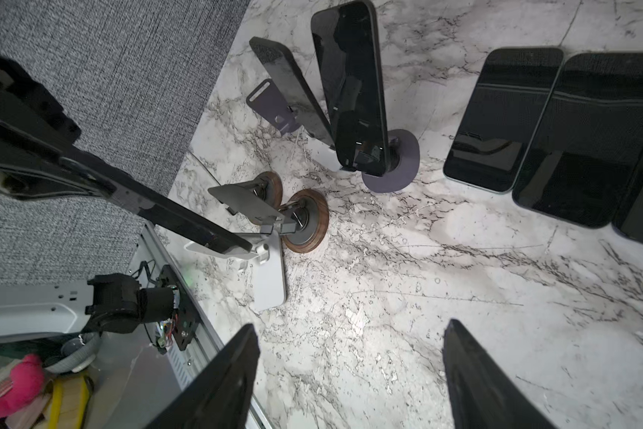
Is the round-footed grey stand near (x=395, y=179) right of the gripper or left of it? right
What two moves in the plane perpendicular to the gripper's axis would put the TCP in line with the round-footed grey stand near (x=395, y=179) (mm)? right 73 mm, down 40 mm
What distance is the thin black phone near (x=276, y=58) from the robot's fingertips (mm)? approximately 249 mm
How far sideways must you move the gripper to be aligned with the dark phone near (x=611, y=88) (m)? right 0.24 m
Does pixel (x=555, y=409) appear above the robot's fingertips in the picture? no
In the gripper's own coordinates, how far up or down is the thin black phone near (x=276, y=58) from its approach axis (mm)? up 89 mm
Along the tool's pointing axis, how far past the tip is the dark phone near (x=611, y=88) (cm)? approximately 17 cm
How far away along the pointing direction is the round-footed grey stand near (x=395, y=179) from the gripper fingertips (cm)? approximately 23 cm
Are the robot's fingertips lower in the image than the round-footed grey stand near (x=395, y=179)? yes
